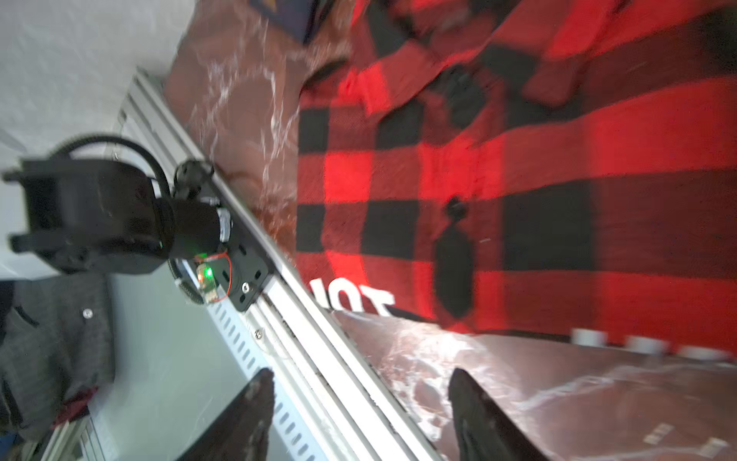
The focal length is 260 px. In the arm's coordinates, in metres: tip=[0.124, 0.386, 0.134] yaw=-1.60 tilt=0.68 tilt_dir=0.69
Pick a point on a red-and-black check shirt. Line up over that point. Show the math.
Red-and-black check shirt: pixel (518, 171)
Going straight down, the gripper lands at: (419, 316)
Error right in the image ≈ 0.058 m
Error up in the image ≈ 0.082 m
Image right, in the arm's axes = (cos(yaw), sin(yaw)) = (cos(-1.60), sin(-1.60)) = (-0.029, -1.000)
Image up, in the arm's axes = (-sin(yaw), cos(yaw)) = (1.000, -0.029)
Move = error right × image right + error up × image up = 0.058 × (-0.029, -1.000) + 0.082 × (1.000, -0.029) = (0.080, -0.060) m
Target = tip + move = (0.124, 0.386) + (0.080, -0.060) = (0.204, 0.326) m
Distance to move = √(0.080² + (-0.060)²) = 0.100 m
Already lined up (within 0.02 m)? 0.100 ≥ 0.02, so no
